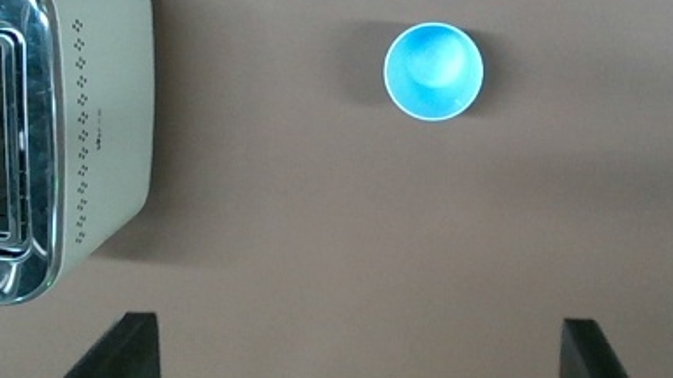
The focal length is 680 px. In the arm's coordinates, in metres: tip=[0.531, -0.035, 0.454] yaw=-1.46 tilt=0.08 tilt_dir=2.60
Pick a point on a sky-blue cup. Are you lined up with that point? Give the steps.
Sky-blue cup: pixel (431, 64)
Where the gripper would land: (418, 92)
Gap right in the picture: about 0.010 m
Gap up in the picture: about 0.022 m
Picture right, in the arm's axes = (cos(yaw), sin(yaw)) = (cos(-1.46), sin(-1.46)) = (0.111, -0.994)
Picture up, in the arm's axes = (-sin(yaw), cos(yaw)) = (0.994, 0.111)
Move = gap right * picture right + gap up * picture up = 0.010 * (0.111, -0.994) + 0.022 * (0.994, 0.111) = (0.023, -0.007) m
Goal = tip + move = (0.531, -0.035) + (0.023, -0.007) = (0.554, -0.042) m
Length of the move = sqrt(0.023^2 + (-0.007)^2) = 0.024 m
Lined up (within 0.02 m)? 0.024 >= 0.02, so no
